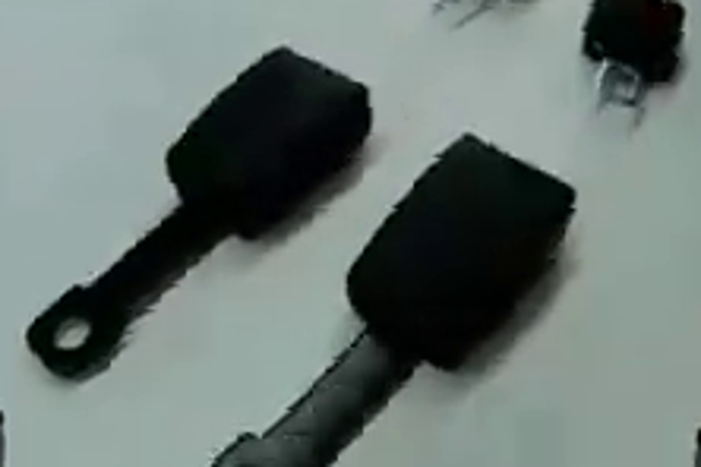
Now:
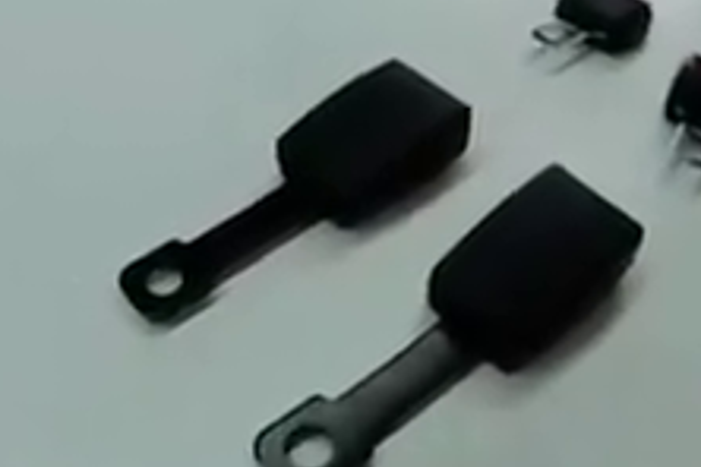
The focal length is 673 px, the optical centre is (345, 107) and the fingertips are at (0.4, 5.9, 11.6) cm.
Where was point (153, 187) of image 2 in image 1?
[49, 227]
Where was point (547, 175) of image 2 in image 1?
[459, 147]
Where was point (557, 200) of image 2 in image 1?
[474, 174]
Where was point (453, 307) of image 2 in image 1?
[378, 310]
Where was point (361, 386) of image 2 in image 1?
[291, 415]
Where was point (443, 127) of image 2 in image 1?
[342, 112]
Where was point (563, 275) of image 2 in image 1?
[493, 254]
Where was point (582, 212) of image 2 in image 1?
[504, 184]
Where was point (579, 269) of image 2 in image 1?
[509, 247]
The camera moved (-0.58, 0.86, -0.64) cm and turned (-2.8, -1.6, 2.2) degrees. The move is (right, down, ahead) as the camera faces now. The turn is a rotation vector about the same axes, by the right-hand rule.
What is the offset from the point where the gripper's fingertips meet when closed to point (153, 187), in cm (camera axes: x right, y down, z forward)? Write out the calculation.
In image 1: (49, 227)
Lens distortion: too large to triangulate
Estimated depth ≈ 27.2 cm
Right of the camera ≈ -8.0 cm
Down from the camera ≈ 3.4 cm
From the fingertips = (right, down, depth) - fingertips = (-8.0, 3.4, 27.2) - (0.4, 5.9, 11.6) = (-8.4, -2.5, 15.6) cm
Would closing now pinch that exact spot? no
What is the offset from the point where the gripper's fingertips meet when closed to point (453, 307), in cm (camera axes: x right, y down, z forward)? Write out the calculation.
In image 1: (378, 310)
Lens distortion: too large to triangulate
Estimated depth ≈ 21.6 cm
Right of the camera ≈ 3.6 cm
Down from the camera ≈ 6.7 cm
From the fingertips = (right, down, depth) - fingertips = (3.6, 6.7, 21.6) - (0.4, 5.9, 11.6) = (3.2, 0.8, 10.0) cm
Would closing now pinch that exact spot? no
